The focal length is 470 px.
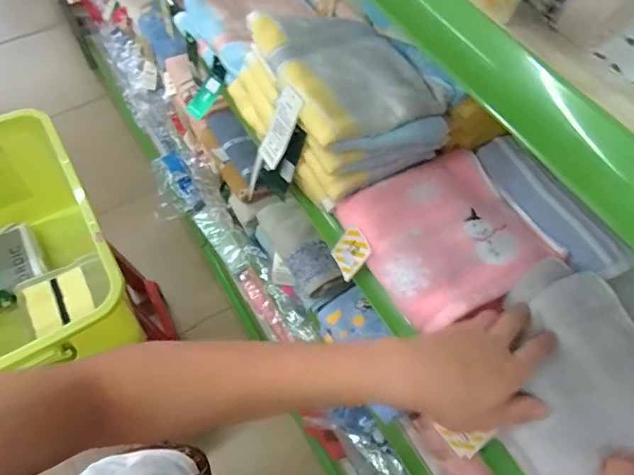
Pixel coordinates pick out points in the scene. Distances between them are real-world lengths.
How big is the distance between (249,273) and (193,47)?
3.021 feet

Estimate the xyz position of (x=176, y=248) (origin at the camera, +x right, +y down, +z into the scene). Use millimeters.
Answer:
(-537, 42, 1787)

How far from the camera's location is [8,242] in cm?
120.7

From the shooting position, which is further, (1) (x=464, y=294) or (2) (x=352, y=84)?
(2) (x=352, y=84)

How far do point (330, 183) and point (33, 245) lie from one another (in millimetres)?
1096

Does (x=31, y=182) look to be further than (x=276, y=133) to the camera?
Yes

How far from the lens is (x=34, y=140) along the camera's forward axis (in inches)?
44.07

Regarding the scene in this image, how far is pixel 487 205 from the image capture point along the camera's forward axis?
1.760 feet

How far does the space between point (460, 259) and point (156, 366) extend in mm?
318

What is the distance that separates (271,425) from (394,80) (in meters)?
1.25

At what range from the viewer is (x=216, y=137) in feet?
3.20

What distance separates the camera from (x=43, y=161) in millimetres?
1177

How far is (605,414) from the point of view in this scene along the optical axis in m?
0.40

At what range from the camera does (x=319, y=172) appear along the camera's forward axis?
0.50 m

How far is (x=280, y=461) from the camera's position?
1450 mm

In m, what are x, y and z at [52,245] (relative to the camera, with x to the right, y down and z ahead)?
(-0.768, 0.024, 1.351)

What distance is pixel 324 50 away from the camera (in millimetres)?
521

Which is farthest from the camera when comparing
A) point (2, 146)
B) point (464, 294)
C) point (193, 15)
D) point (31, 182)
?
point (31, 182)

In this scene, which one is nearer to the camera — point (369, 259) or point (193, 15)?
point (369, 259)

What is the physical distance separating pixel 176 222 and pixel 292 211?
3.422 feet

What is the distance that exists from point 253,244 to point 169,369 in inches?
35.84

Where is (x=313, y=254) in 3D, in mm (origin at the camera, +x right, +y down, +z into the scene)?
(-7, 30, 793)

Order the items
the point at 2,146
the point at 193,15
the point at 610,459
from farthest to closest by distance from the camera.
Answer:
the point at 2,146, the point at 193,15, the point at 610,459
